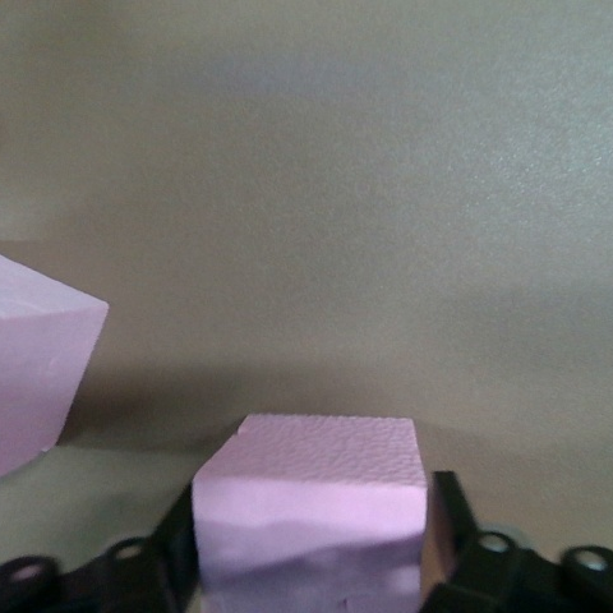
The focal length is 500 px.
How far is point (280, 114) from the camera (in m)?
0.17
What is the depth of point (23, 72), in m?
0.18
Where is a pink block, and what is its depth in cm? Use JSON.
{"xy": [312, 501], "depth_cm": 12.3}
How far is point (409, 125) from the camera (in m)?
0.17
